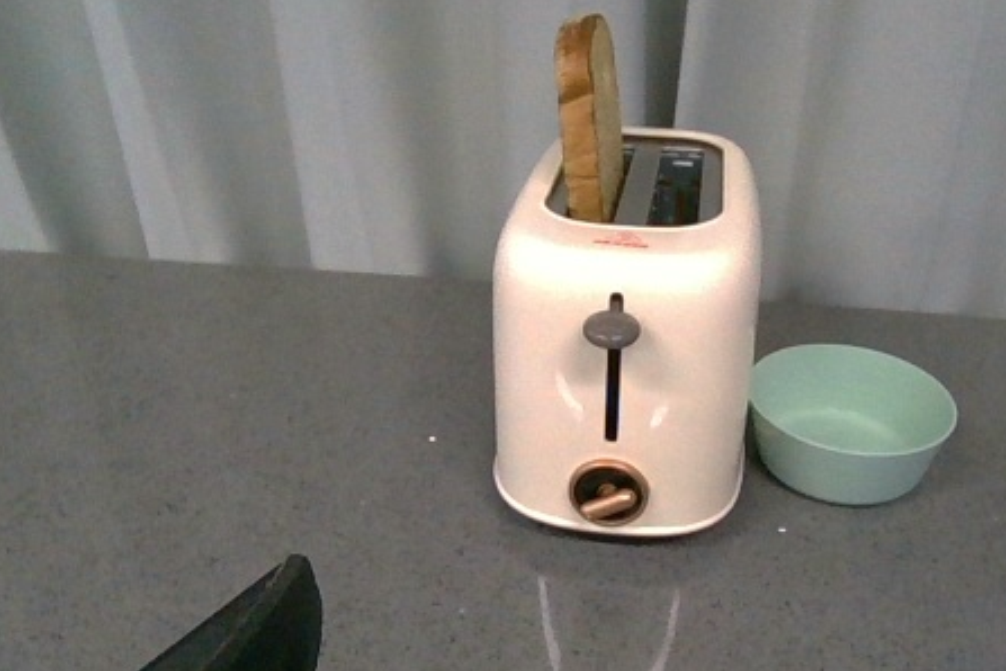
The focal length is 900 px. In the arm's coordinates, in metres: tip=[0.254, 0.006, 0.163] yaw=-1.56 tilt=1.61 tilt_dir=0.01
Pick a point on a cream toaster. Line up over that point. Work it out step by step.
Cream toaster: at (624, 368)
Spot straight below the gripper: below the picture
Offset right in the picture ~ 0.010 m
Offset up in the picture ~ 0.285 m
Picture right, in the arm's axes = (cos(yaw), sin(yaw)) = (cos(-1.56), sin(-1.56)) = (0.011, -1.000)
Picture up, in the arm's axes = (-sin(yaw), cos(yaw)) = (1.000, 0.011)
Move = offset right * picture right + offset up * picture up = 0.010 * (0.011, -1.000) + 0.285 * (1.000, 0.011) = (0.285, -0.007) m
Goal = tip + move = (0.254, 0.006) + (0.285, -0.007) = (0.539, -0.001) m
Length of the move = sqrt(0.285**2 + (-0.007)**2) = 0.285 m
Lined up before moving (within 0.02 m)? 0.285 >= 0.02, so no
